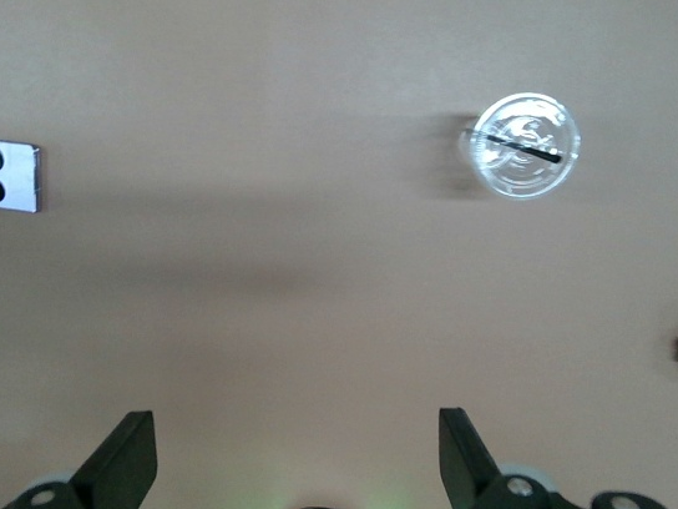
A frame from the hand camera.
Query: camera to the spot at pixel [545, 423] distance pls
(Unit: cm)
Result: 67.2cm.
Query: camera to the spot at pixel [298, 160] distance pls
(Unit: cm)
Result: 59.2cm.
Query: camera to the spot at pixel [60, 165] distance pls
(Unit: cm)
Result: 60.4cm.
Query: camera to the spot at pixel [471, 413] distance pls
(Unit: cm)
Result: 67.3cm.
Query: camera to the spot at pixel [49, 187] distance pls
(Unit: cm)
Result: 61.2cm.
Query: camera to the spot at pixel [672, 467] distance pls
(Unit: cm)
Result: 68.3cm.
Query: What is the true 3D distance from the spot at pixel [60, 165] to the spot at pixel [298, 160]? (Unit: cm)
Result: 30.7cm.
